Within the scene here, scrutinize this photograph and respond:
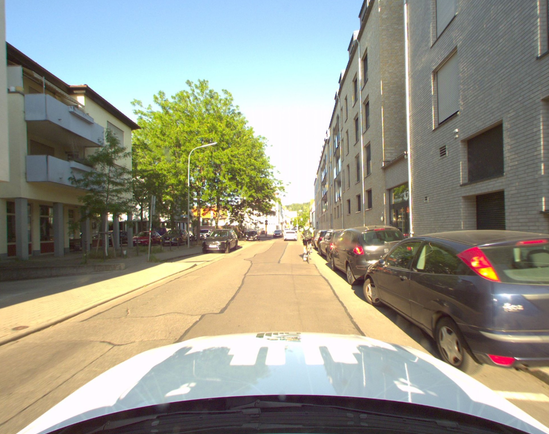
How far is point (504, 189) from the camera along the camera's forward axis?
6.48 meters

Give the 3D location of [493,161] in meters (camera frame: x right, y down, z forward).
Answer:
(5.67, -1.41, 7.15)

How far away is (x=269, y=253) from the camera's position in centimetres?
1813

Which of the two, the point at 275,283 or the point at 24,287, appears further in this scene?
the point at 24,287

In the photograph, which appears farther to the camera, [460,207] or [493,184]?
[460,207]

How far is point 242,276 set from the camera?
29.6 feet

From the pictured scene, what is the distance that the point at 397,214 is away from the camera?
14659 millimetres

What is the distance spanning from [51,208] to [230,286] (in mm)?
15321

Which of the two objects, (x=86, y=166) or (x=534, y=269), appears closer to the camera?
(x=534, y=269)

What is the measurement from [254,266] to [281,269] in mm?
1521

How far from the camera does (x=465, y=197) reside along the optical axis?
8.11 m

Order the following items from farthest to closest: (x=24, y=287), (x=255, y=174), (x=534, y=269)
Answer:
(x=255, y=174) > (x=24, y=287) > (x=534, y=269)

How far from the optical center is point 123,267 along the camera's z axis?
36.1 ft

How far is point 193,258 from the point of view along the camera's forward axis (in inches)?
636

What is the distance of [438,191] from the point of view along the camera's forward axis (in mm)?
9306

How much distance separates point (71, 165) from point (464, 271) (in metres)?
16.7

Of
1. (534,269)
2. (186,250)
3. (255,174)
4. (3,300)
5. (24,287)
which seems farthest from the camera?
(255,174)

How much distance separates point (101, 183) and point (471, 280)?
15.0 metres

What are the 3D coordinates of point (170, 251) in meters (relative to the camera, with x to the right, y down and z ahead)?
(-7.40, 2.49, 19.47)

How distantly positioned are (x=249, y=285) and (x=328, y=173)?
34.0 metres

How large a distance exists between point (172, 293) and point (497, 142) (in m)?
9.04

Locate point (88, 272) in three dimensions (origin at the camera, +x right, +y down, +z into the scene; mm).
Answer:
(-7360, 2163, 10782)

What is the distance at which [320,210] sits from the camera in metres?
57.4
